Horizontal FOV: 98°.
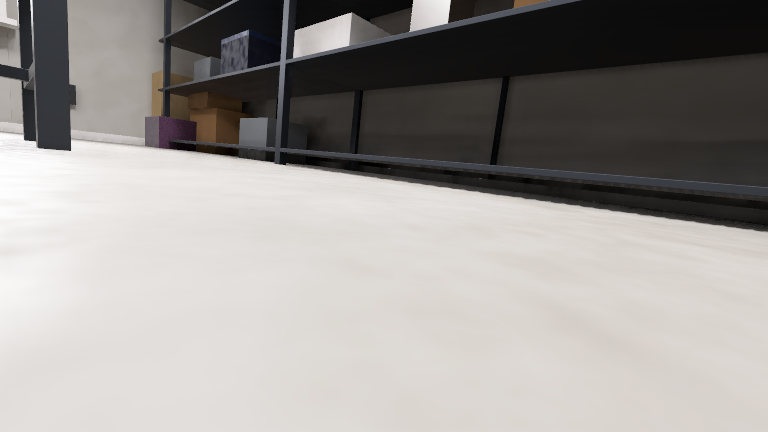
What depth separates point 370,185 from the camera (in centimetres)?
92.0

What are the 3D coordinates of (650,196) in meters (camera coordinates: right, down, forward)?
(1.165, -0.085, 1.461)

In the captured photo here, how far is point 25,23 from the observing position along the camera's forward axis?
140.8 cm

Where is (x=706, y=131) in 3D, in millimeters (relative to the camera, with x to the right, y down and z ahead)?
(1249, -327, 1295)

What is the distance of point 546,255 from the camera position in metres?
0.256

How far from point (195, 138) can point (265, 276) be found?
13.499 feet

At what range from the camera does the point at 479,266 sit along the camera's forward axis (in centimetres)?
20.3

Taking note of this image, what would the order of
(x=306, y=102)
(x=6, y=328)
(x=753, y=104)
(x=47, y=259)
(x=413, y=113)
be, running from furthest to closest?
(x=306, y=102) > (x=413, y=113) > (x=753, y=104) > (x=47, y=259) > (x=6, y=328)

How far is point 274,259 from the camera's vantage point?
173 mm

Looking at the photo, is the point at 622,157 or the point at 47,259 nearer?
the point at 47,259

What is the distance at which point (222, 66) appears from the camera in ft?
9.633

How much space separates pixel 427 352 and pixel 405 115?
2268mm

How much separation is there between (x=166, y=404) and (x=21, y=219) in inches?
8.45

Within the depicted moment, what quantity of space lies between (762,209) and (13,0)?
5.558 metres

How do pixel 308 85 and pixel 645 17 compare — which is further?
pixel 308 85

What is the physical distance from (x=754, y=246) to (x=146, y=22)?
522.6cm

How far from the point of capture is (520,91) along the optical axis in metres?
1.749

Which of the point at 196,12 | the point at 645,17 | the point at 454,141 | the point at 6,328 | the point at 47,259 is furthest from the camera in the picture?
the point at 196,12

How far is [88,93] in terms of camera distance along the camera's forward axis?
359.9 centimetres

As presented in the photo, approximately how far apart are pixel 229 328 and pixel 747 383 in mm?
159

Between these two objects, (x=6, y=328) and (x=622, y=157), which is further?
(x=622, y=157)

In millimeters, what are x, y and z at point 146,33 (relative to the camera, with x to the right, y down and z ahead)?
(-2754, -2116, 3876)

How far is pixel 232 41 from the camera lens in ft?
9.173
